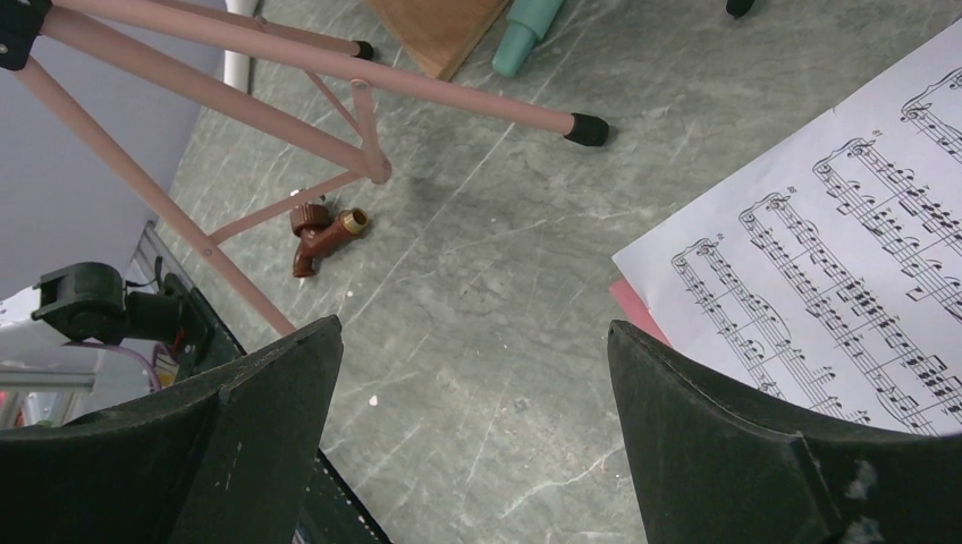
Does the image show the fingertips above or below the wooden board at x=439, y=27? below
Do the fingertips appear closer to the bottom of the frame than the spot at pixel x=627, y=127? yes
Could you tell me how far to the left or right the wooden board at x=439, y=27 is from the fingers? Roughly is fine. 4 centimeters left
